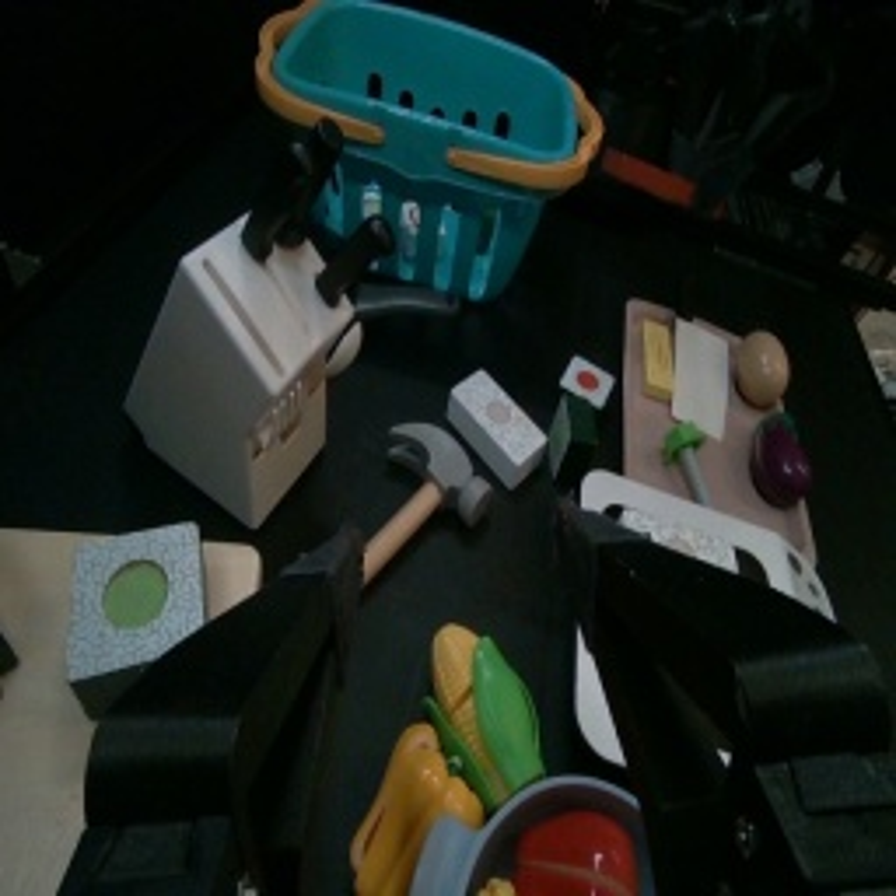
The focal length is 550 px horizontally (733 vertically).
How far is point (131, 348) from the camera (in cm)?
43.1
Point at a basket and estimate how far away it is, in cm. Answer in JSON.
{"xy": [449, 169], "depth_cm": 43.4}
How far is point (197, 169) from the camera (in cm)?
59.0
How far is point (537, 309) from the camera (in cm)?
56.2
